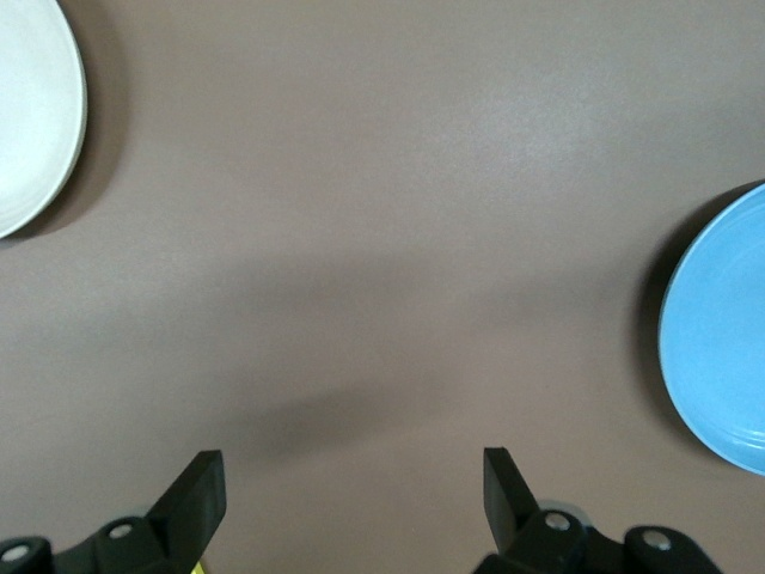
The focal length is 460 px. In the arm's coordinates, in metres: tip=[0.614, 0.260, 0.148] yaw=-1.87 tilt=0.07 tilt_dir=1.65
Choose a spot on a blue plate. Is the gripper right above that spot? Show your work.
Blue plate: at (713, 311)
Going straight down, the gripper lands at: (380, 345)
Error right in the image ≈ 0.215 m
Error up in the image ≈ 0.022 m
Image right, in the arm's axes = (cos(yaw), sin(yaw)) = (cos(-1.87), sin(-1.87)) = (-0.295, -0.956)
Image up, in the arm's axes = (-sin(yaw), cos(yaw)) = (0.956, -0.295)
Move = error right × image right + error up × image up = 0.215 × (-0.295, -0.956) + 0.022 × (0.956, -0.295) = (-0.042, -0.212) m
Goal = tip + move = (0.614, 0.260) + (-0.042, -0.212) = (0.572, 0.048) m
Length of the move = √((-0.042)² + (-0.212)²) = 0.216 m
Lined up (within 0.02 m)? 0.216 ≥ 0.02, so no
